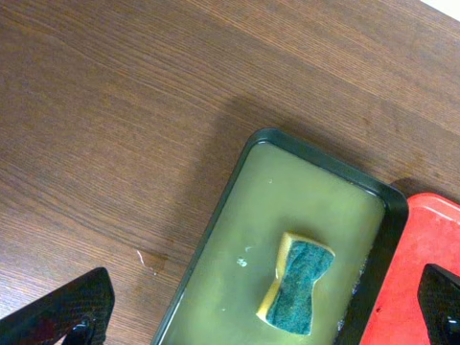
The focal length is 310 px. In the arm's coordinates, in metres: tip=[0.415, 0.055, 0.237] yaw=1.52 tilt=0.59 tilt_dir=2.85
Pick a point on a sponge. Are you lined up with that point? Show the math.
Sponge: pixel (304, 259)
Going straight down, the gripper lands at: (230, 229)
Error right in the picture: about 0.074 m
Error up in the picture: about -0.028 m
Picture right, in the arm's axes = (cos(yaw), sin(yaw)) = (cos(1.52), sin(1.52)) = (0.051, 0.999)
Picture up, in the arm's axes = (-sin(yaw), cos(yaw)) = (-0.999, 0.051)
Move = error right * picture right + error up * picture up = 0.074 * (0.051, 0.999) + (-0.028) * (-0.999, 0.051) = (0.032, 0.072) m
Target = tip + move = (0.415, 0.055) + (0.032, 0.072) = (0.447, 0.127) m
Length of the move = sqrt(0.032^2 + 0.072^2) = 0.079 m
Lined up (within 0.02 m)? 0.079 >= 0.02, so no
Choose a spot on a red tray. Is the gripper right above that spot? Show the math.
Red tray: pixel (451, 239)
Going straight down, the gripper lands at: (230, 229)
Error right in the picture: about 0.269 m
Error up in the picture: about -0.013 m
Picture right, in the arm's axes = (cos(yaw), sin(yaw)) = (cos(1.52), sin(1.52)) = (0.051, 0.999)
Picture up, in the arm's axes = (-sin(yaw), cos(yaw)) = (-0.999, 0.051)
Move = error right * picture right + error up * picture up = 0.269 * (0.051, 0.999) + (-0.013) * (-0.999, 0.051) = (0.027, 0.268) m
Target = tip + move = (0.415, 0.055) + (0.027, 0.268) = (0.442, 0.323) m
Length of the move = sqrt(0.027^2 + 0.268^2) = 0.269 m
Lined up (within 0.02 m)? 0.269 >= 0.02, so no
